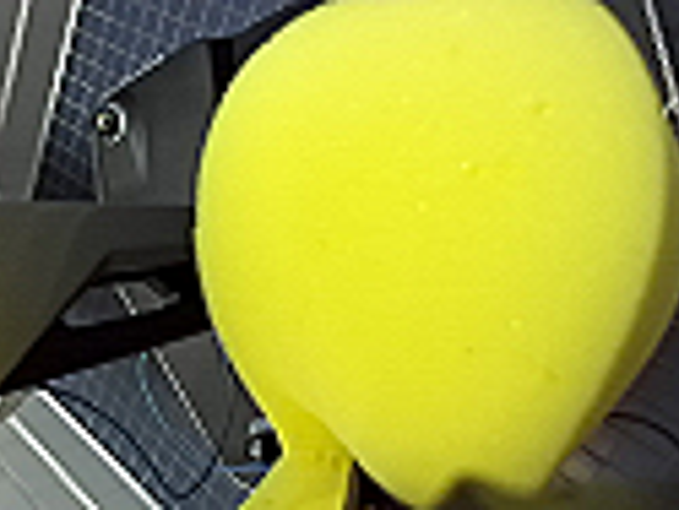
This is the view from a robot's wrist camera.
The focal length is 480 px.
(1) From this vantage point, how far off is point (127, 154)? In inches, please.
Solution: 24.3 inches
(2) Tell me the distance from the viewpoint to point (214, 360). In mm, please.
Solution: 529 millimeters
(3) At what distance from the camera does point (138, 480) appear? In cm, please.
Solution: 100.1 centimeters
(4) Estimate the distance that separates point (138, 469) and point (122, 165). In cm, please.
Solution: 70.9 centimeters
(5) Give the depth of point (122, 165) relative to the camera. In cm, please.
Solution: 62.2 centimeters
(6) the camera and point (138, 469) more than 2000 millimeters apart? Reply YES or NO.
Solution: NO
